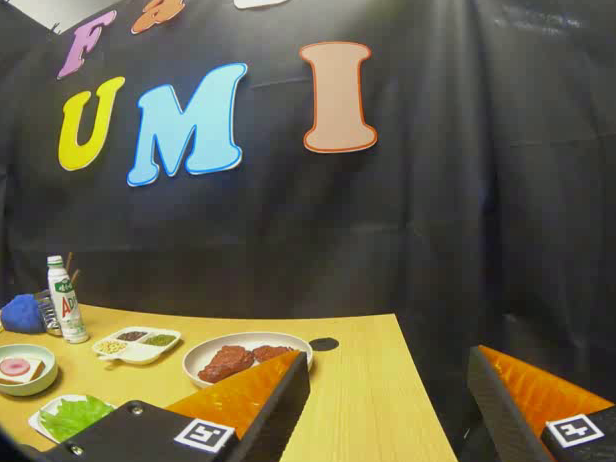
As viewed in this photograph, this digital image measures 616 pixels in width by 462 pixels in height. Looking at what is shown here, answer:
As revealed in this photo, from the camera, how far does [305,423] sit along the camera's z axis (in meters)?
0.319

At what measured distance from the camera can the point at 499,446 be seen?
0.075m

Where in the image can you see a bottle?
(66,299)

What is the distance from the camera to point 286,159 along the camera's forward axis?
0.693 m

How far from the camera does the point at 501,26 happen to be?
51.0 cm

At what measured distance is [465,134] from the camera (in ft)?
1.898

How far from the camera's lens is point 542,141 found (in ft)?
1.573

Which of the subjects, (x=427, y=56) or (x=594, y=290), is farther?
(x=427, y=56)

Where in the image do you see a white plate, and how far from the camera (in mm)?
[249, 355], 484 mm

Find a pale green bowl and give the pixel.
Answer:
(19, 370)

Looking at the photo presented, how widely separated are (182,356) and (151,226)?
38.3 cm

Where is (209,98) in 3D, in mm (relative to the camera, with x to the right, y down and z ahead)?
(-258, -356, 712)

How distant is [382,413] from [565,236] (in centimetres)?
46.9

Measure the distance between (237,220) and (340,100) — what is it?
0.376 meters

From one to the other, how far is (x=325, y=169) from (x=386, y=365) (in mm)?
460

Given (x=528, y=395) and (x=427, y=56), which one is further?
(x=427, y=56)

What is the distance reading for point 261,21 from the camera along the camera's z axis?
70.3 centimetres

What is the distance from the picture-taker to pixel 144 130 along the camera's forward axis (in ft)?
2.477

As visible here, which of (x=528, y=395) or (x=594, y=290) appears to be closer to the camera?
(x=528, y=395)

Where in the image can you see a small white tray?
(42,423)

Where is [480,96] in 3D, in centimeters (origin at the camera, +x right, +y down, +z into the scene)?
(34.4, -33.0, 56.2)
